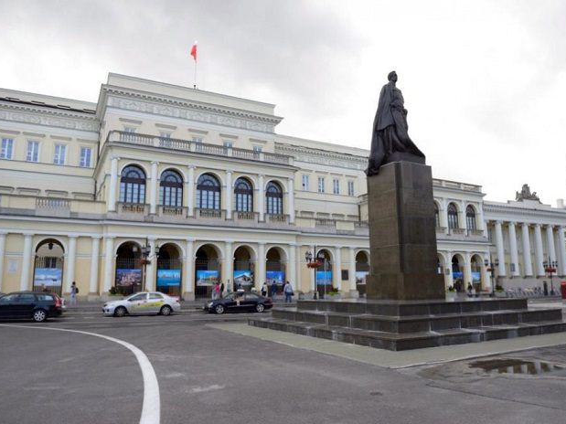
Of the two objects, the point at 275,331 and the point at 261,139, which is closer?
the point at 275,331

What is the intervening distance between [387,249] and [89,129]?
132 feet

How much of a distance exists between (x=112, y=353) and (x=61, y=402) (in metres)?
4.73

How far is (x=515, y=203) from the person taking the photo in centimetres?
6631

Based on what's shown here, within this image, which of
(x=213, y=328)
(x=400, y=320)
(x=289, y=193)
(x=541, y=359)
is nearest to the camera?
(x=541, y=359)

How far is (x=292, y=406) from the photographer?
5.70 metres

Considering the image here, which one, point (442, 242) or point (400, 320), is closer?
point (400, 320)

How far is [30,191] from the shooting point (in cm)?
4084

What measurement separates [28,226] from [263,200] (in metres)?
19.1

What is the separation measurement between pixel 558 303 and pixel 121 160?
37709mm

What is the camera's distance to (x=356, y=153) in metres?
60.4

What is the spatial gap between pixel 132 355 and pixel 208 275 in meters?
27.5

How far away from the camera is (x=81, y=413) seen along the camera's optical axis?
5.47 m

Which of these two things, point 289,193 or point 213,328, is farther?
point 289,193

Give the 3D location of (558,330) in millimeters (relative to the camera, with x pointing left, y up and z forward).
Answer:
(-8323, -3580, 13144)

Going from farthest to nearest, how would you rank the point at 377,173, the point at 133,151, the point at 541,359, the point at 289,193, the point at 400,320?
the point at 289,193
the point at 133,151
the point at 377,173
the point at 400,320
the point at 541,359

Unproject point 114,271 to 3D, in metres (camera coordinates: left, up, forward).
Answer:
(12.92, -4.60, 33.57)

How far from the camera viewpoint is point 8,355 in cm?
1043

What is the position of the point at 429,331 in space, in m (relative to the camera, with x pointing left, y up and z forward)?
(-3.72, -3.03, 11.06)

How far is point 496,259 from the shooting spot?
6100 cm

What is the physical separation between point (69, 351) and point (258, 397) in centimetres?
710

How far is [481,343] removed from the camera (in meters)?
10.9

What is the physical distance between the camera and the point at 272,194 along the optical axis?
4232 centimetres
